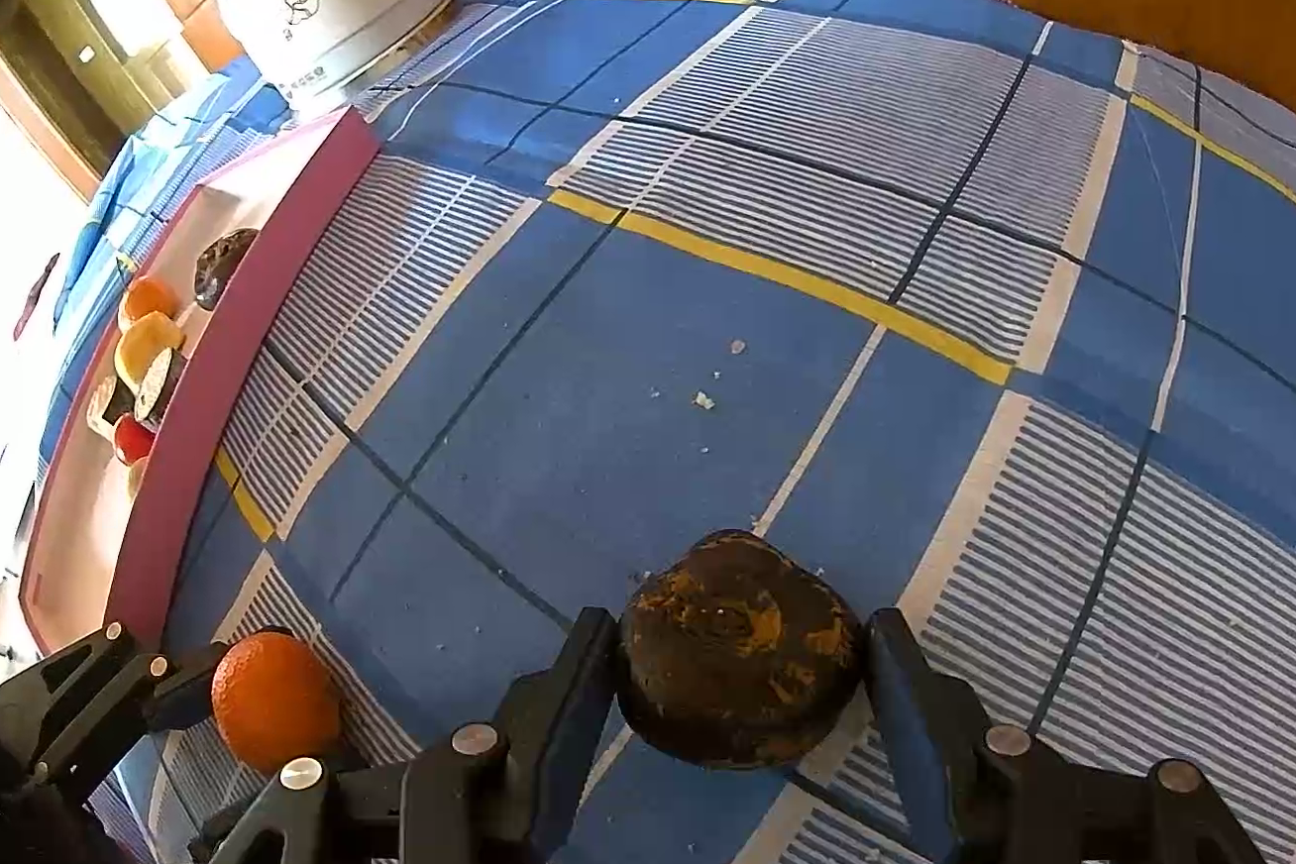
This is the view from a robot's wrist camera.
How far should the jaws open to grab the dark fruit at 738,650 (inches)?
1.8 inches
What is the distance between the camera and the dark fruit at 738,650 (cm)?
10.5 centimeters
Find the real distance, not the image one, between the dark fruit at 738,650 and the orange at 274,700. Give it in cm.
12.1 centimeters
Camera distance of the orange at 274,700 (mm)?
112 millimeters
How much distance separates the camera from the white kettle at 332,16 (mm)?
240 millimeters
